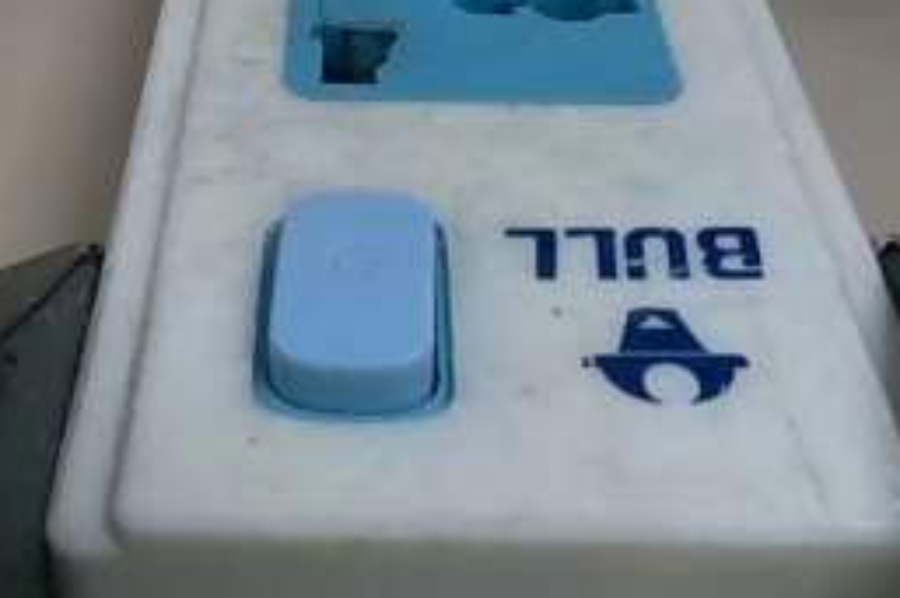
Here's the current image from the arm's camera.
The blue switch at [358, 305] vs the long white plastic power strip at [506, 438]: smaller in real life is the blue switch.
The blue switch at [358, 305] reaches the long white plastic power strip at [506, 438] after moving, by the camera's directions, 1 centimeter to the right, 1 centimeter down and 0 centimeters back.
